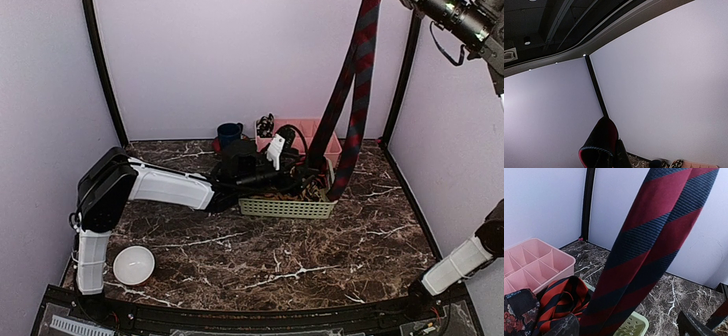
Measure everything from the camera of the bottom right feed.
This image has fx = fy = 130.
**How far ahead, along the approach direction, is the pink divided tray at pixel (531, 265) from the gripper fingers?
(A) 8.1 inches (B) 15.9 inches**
A

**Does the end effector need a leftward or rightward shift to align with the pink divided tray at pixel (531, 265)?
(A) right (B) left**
B

